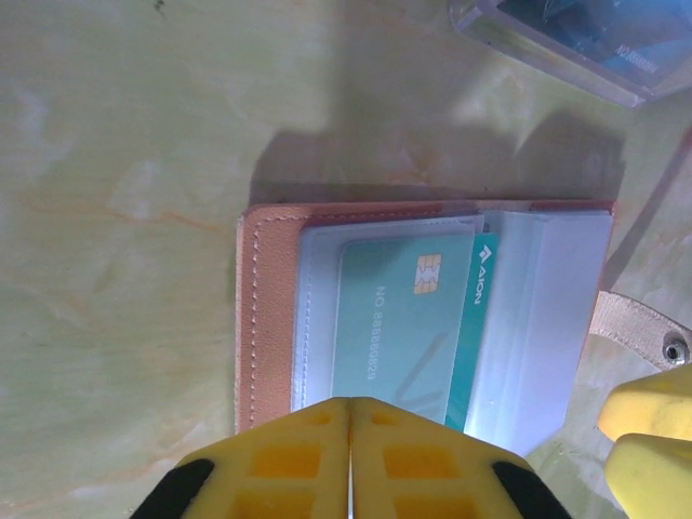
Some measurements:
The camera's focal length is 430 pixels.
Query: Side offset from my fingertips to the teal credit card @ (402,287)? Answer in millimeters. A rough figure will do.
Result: Right 13 millimetres.
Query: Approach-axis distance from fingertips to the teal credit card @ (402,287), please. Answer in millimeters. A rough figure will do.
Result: 27 millimetres.
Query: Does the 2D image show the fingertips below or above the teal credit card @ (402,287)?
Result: Below.
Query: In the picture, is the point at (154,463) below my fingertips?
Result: Yes.
